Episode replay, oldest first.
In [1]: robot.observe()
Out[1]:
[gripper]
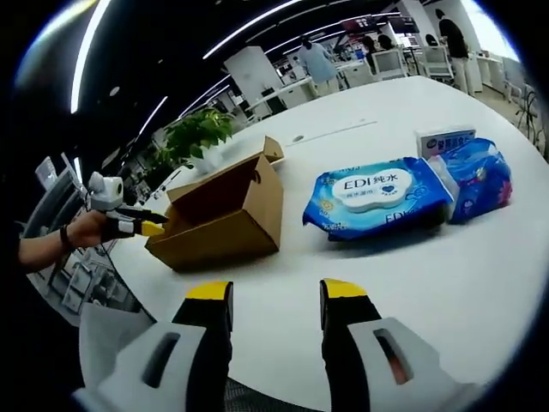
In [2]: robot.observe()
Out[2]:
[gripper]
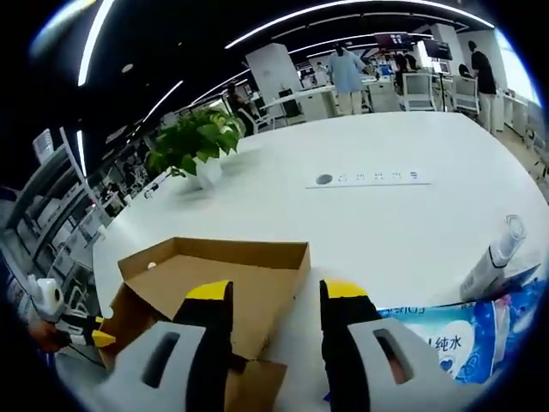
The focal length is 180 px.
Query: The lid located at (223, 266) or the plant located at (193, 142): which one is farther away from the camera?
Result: the plant
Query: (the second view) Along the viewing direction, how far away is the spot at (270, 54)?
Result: 156 in
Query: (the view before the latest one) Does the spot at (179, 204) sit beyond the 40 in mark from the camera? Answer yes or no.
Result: no
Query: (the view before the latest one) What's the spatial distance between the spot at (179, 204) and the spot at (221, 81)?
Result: 237 in
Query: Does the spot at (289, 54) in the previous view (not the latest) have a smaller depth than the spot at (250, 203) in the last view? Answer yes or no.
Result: no
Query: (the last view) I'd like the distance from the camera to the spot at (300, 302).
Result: 8 in
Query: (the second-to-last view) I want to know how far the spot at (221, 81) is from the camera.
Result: 186 in
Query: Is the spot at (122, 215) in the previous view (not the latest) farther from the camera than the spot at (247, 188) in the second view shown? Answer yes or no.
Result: no
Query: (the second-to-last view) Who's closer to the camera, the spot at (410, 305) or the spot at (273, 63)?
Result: the spot at (410, 305)
